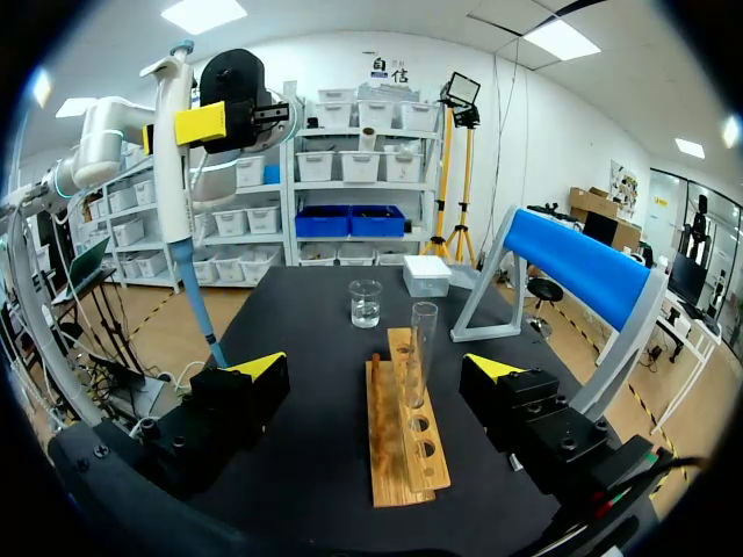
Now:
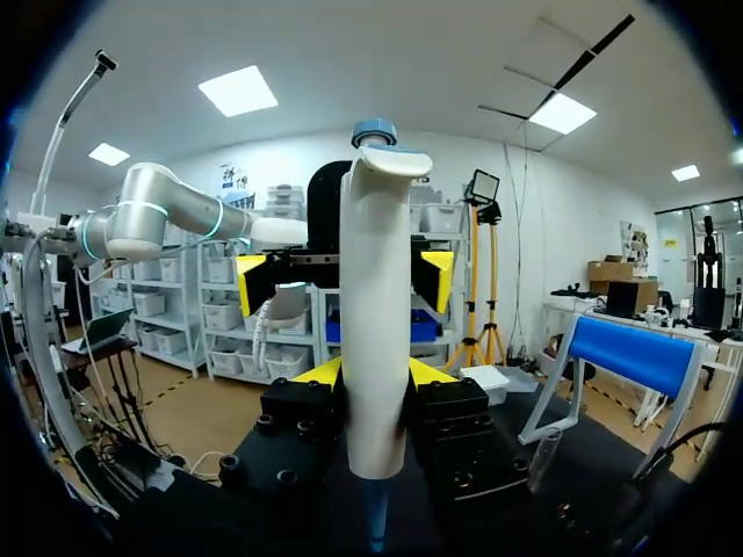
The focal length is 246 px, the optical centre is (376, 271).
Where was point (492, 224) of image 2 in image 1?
[470, 128]
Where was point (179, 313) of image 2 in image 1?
[157, 234]
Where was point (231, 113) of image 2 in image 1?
[198, 30]
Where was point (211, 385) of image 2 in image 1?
[192, 297]
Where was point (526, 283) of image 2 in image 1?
[503, 193]
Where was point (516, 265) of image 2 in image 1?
[493, 172]
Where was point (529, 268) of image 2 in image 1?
[508, 178]
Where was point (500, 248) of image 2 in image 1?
[477, 153]
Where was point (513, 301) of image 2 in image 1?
[488, 208]
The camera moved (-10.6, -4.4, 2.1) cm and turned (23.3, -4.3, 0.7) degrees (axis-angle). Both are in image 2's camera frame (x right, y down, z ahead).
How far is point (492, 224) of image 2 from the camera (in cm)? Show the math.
Same point in image 1: (470, 128)
Lens distortion: too large to triangulate
Depth ≈ 194.8 cm
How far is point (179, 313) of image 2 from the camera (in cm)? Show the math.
Same point in image 1: (157, 234)
Lens distortion: too large to triangulate
Depth ≈ 228.6 cm
